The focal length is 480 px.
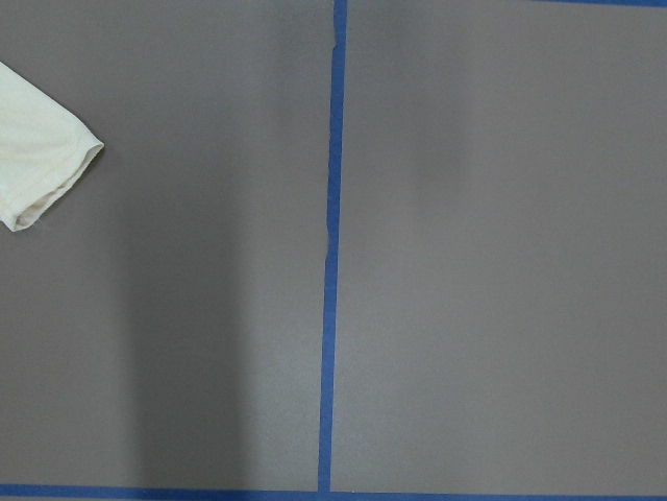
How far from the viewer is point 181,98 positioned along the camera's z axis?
14.34 inches

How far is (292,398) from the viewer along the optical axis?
15.00 inches

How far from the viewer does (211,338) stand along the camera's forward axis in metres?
0.38

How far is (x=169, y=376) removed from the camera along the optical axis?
378mm

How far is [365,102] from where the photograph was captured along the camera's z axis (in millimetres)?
368

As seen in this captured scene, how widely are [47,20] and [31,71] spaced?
0.130 ft

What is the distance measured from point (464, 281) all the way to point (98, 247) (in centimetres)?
28.5

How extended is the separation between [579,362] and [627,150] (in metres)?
0.17

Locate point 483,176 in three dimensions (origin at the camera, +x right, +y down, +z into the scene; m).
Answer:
(0.115, -0.056, 0.373)

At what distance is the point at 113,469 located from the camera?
381mm

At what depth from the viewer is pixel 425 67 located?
1.202 feet

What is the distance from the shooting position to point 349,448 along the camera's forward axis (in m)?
0.38

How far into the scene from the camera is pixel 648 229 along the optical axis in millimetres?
379

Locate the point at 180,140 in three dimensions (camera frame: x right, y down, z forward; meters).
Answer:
(-0.117, -0.082, 0.366)

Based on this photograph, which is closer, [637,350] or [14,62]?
[14,62]

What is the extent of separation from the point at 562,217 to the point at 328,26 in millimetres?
232

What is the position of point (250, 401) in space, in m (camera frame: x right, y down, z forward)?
(-0.066, 0.120, 0.380)

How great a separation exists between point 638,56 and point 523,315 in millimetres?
218

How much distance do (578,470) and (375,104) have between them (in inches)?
13.15
